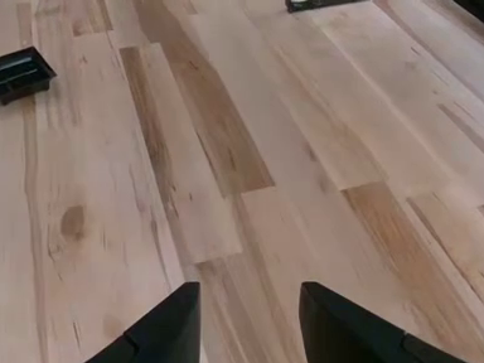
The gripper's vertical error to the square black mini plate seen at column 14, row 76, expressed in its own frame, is 2.1 in up.
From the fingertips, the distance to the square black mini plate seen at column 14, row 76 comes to 14.7 in.
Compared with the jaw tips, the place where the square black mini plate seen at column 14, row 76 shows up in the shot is higher.
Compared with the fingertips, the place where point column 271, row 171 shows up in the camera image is higher.
